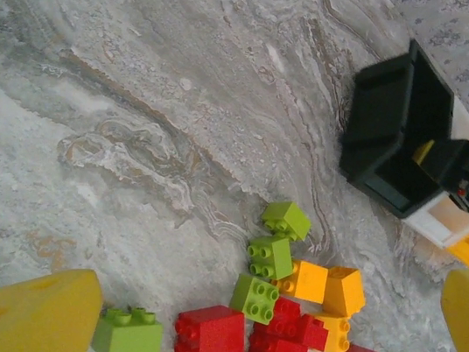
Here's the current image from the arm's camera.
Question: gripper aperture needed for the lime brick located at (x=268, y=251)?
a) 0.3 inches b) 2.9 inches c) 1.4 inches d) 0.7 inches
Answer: c

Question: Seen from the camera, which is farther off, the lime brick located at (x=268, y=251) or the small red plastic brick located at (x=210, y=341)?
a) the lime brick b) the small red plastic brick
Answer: a

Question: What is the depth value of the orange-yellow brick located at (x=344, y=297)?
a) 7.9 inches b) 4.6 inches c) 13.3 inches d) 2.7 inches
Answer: c

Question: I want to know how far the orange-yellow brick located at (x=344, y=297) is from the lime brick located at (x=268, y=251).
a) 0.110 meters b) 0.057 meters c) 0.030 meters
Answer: a

